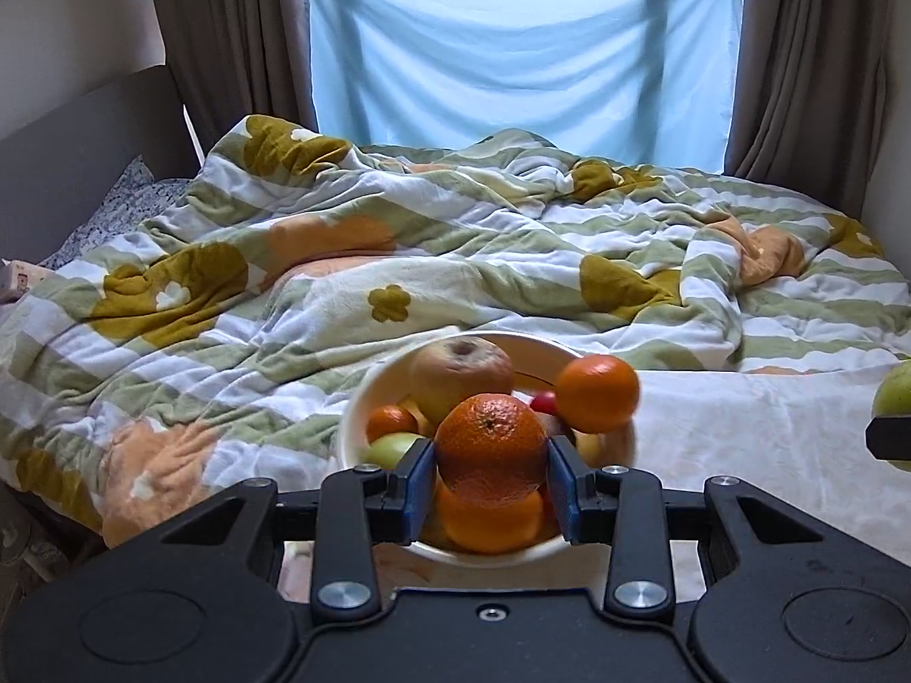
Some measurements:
To grasp the small orange at (598, 389), the gripper must open about 5 cm.
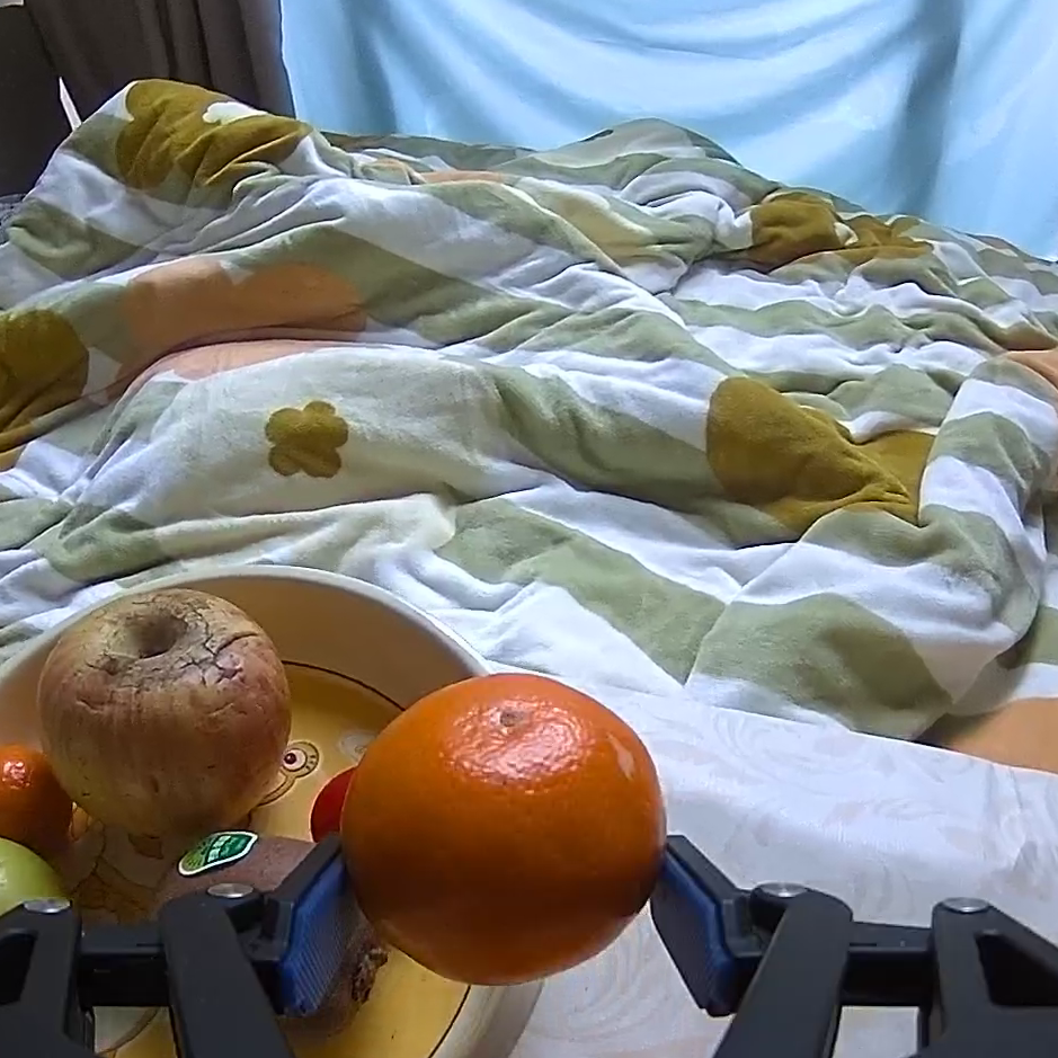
To grasp the large orange at (504, 816), the gripper must open about 5 cm.
